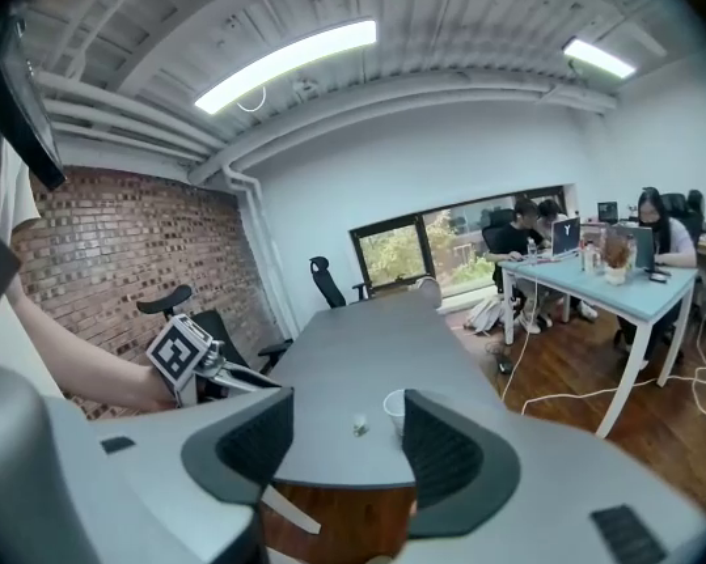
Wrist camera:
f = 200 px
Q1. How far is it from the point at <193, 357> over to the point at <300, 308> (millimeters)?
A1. roughly 2438 mm

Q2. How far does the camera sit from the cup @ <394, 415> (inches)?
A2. roughly 13.6 in

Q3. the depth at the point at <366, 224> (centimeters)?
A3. roughly 234.5 cm

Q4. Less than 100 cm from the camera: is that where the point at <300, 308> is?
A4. no

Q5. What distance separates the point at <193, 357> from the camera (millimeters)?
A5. roughly 197 mm

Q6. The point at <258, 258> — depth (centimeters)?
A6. roughly 252.7 cm

